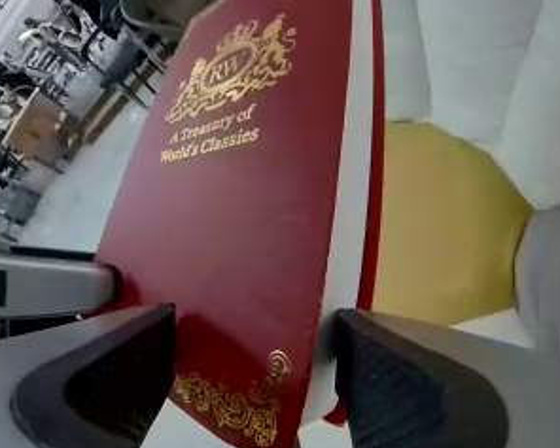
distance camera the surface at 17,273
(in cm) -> 10.6 centimetres
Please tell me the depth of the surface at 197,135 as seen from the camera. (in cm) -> 12.2 centimetres
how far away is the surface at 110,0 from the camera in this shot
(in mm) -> 1109 millimetres
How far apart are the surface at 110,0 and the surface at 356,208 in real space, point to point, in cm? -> 183.0 centimetres
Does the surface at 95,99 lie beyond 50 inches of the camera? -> yes
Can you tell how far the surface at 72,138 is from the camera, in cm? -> 252.9 centimetres
